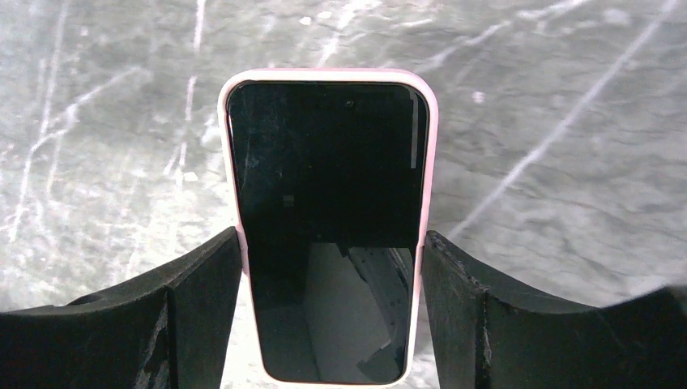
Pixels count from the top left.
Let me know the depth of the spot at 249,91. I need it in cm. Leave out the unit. 11.6
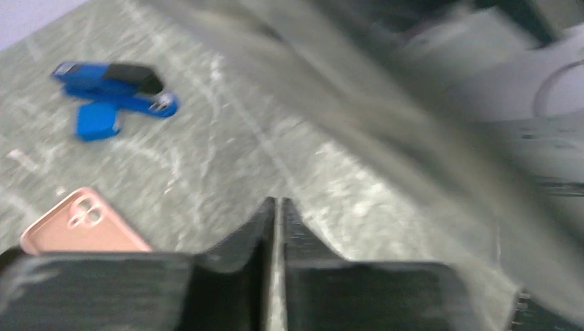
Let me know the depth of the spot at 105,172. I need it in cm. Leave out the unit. 33.8
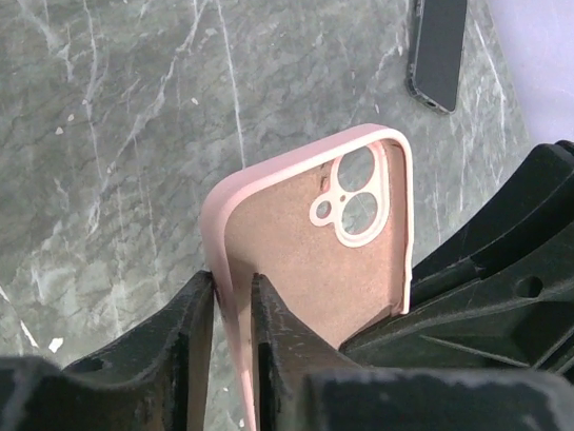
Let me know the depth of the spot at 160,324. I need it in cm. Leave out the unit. 9.6
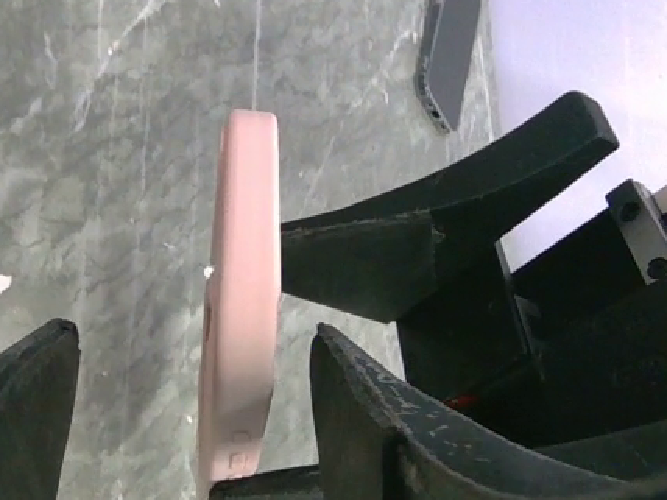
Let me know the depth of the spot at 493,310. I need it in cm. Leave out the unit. 22.1
